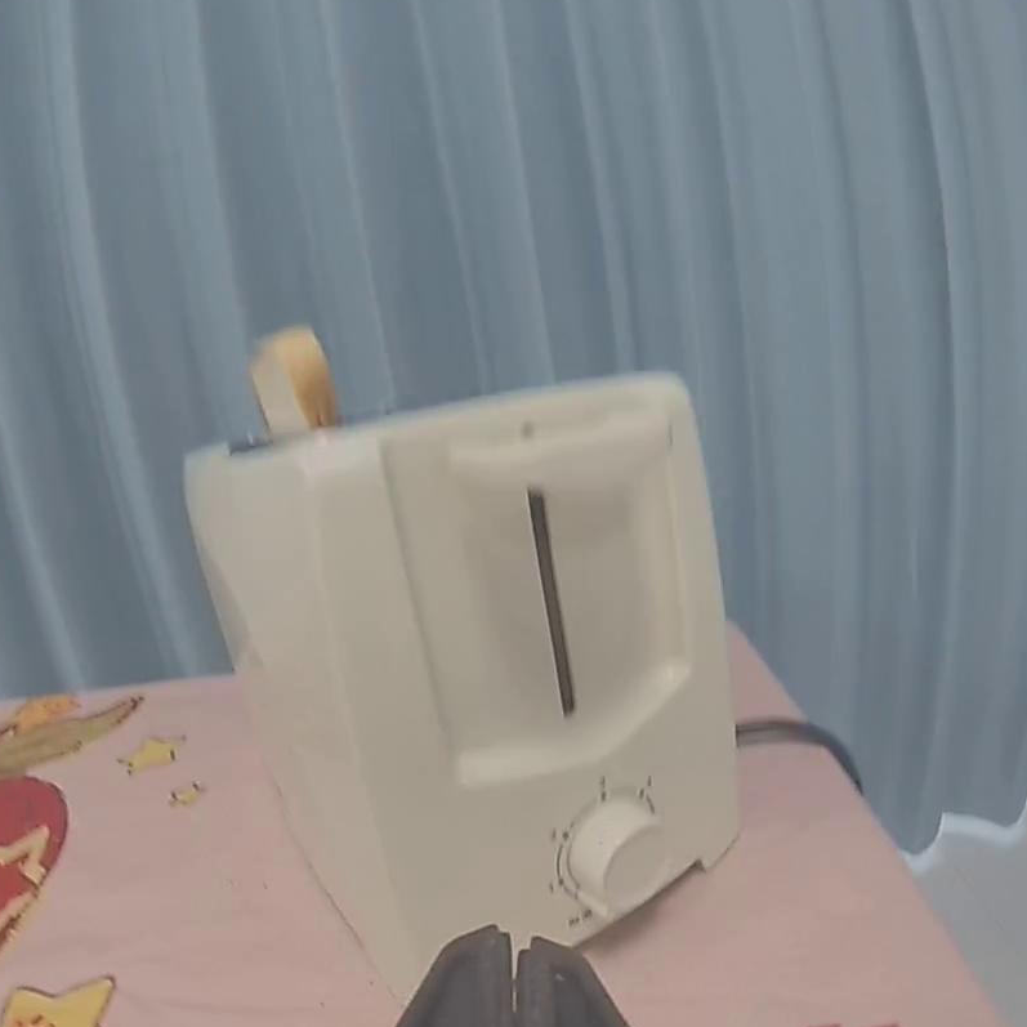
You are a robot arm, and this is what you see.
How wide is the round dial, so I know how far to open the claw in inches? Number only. 1.2
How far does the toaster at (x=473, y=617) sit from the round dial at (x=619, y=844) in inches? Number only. 2.8
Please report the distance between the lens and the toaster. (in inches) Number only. 6.1
